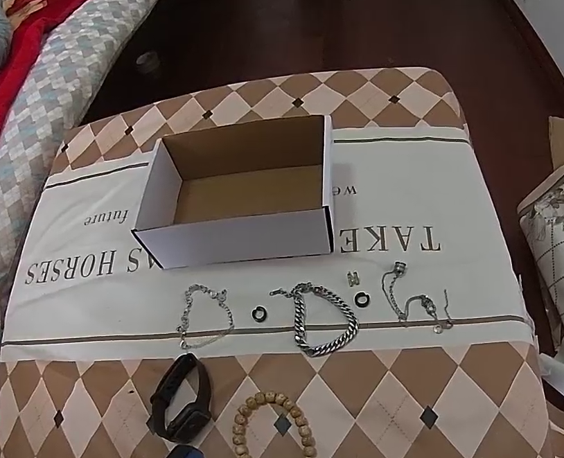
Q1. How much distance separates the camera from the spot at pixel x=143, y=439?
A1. 0.336 metres

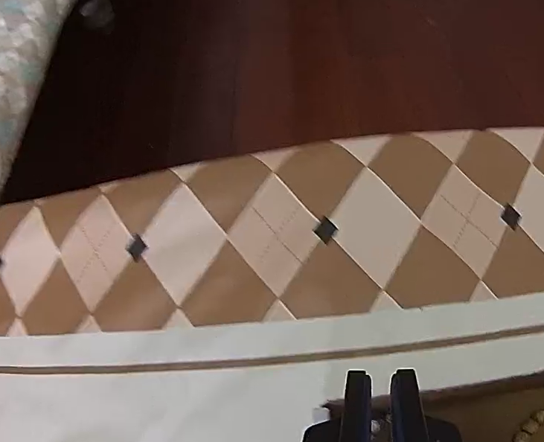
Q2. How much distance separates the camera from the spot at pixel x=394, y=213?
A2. 0.276 metres

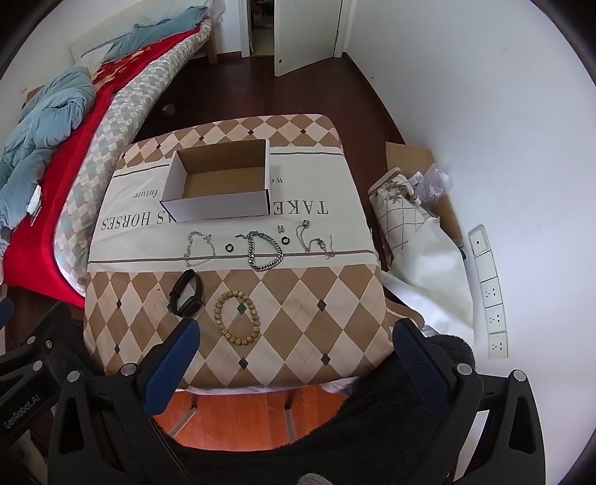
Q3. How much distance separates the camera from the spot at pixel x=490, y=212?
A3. 0.533 metres

